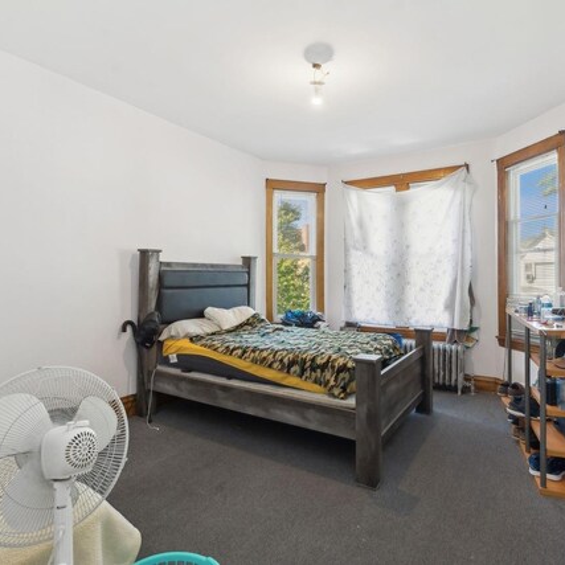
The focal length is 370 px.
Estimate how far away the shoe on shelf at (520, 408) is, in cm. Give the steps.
Opposite edges: (506, 407), (539, 407)
Actual size ~ 25.7 cm
Size in the image = 539 - 506 = 33 px
Depth = focal length * actual size / size in the image = 370 * 25.7 / 33 = 288.2 cm
